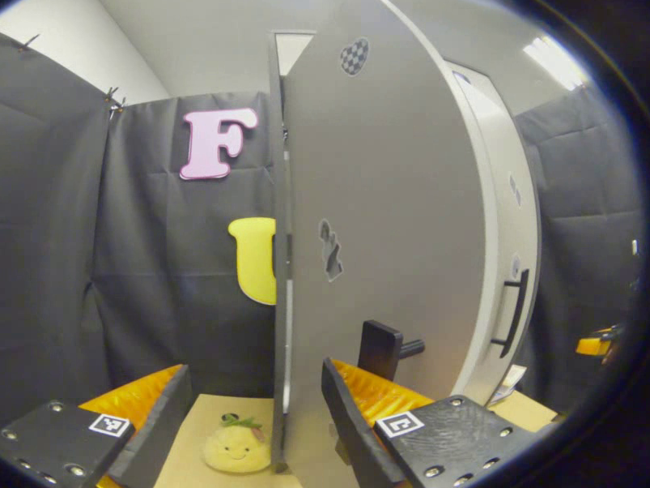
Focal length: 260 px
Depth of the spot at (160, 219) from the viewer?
Its depth is about 777 mm.
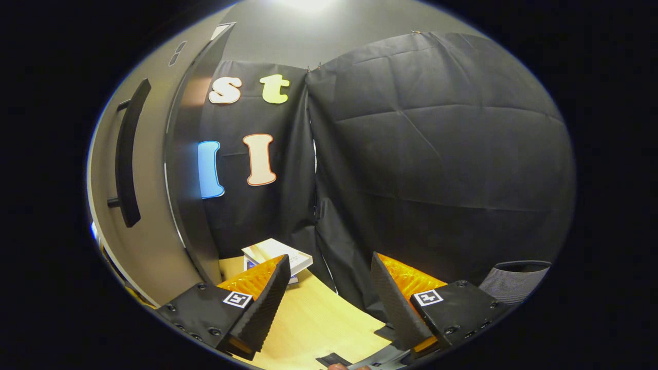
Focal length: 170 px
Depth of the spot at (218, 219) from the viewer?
Its depth is about 650 mm.
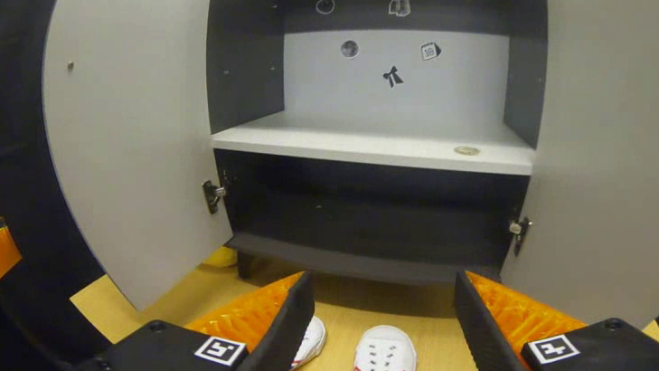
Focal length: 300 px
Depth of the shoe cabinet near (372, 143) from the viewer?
Its depth is about 375 mm.
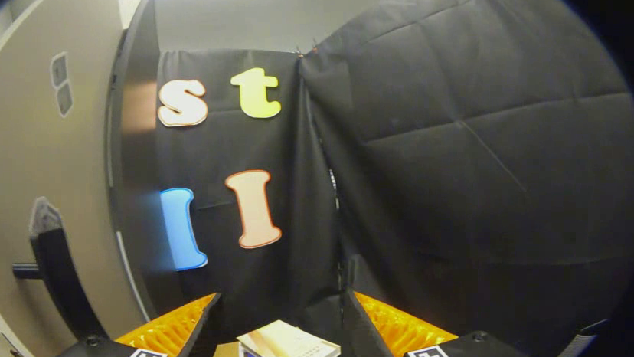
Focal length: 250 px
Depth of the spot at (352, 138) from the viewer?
Its depth is about 792 mm.
